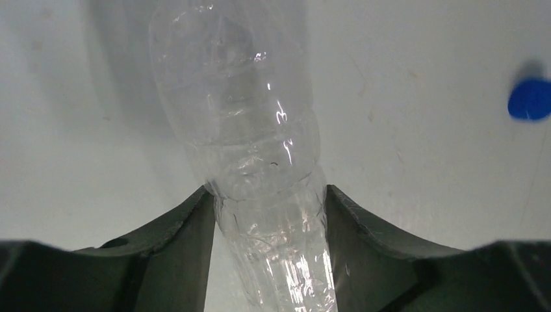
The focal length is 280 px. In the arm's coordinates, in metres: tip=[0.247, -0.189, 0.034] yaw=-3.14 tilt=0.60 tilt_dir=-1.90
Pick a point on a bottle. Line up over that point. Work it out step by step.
Bottle: at (228, 54)
Going straight down, the gripper lands at: (262, 169)
Error right in the image ≈ -0.019 m
Error up in the image ≈ 0.068 m
Image right, in the arm's axes = (cos(yaw), sin(yaw)) = (cos(-3.14), sin(-3.14)) = (-1.000, -0.002)
Image up, in the arm's axes = (-sin(yaw), cos(yaw)) = (0.002, -1.000)
Move = error right × image right + error up × image up = -0.019 × (-1.000, -0.002) + 0.068 × (0.002, -1.000) = (0.019, -0.068) m
Goal = tip + move = (0.247, -0.189) + (0.019, -0.068) = (0.266, -0.257) m
Length of the move = √(0.019² + (-0.068)²) = 0.071 m
Already lined up (within 0.02 m)? 0.071 ≥ 0.02, so no
